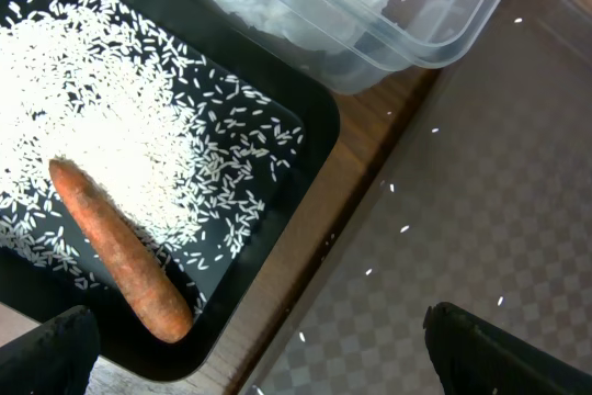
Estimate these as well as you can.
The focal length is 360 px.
Input: Can you estimate how long the sausage near 150,292 is? [mm] Just the number.
Output: 131
Input: Jaw opening for the sausage near 150,292? [mm] Just the number.
Output: 22
Input: How far off is the sausage near 150,292 from whoever took this picture? [mm] Just the number.
Output: 202
